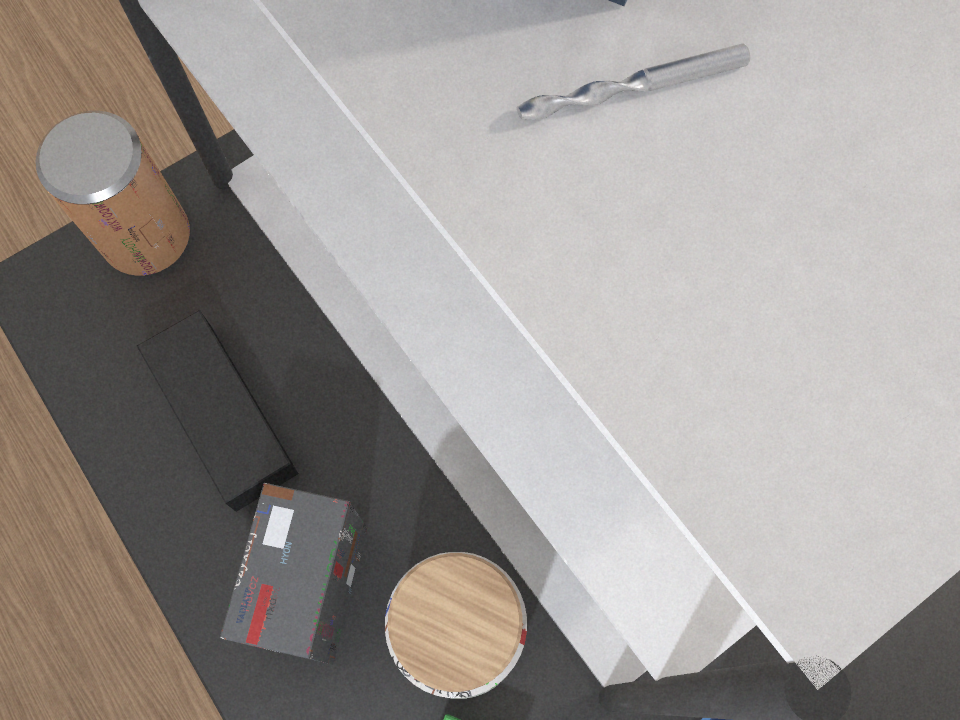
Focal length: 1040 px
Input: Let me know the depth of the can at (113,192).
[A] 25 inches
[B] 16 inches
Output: A
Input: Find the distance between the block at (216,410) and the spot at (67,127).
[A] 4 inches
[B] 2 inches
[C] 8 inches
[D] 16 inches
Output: C
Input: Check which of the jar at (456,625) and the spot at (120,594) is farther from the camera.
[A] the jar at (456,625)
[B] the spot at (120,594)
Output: B
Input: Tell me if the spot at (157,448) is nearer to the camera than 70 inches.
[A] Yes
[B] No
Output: A
